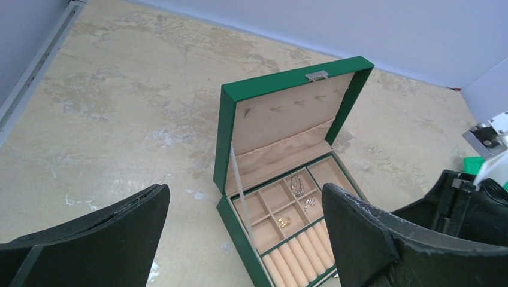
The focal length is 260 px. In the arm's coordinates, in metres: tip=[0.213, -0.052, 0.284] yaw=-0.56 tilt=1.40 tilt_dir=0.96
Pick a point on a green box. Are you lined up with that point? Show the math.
Green box: at (286, 107)
Spot straight below the gripper: (196, 260)
Error right in the picture ≈ 0.080 m
Error up in the picture ≈ 0.167 m
Picture right, in the arm's axes = (cos(yaw), sin(yaw)) = (cos(-0.56), sin(-0.56)) = (0.847, -0.531)
Picture up, in the arm's axes = (-sin(yaw), cos(yaw)) = (0.531, 0.847)
Move = error right * picture right + error up * picture up = 0.080 * (0.847, -0.531) + 0.167 * (0.531, 0.847) = (0.156, 0.099) m
Target = tip + move = (0.213, -0.052) + (0.156, 0.099) = (0.369, 0.047) m
Distance to move = sqrt(0.156^2 + 0.099^2) = 0.185 m
Lined up (within 0.02 m)? 0.185 >= 0.02, so no
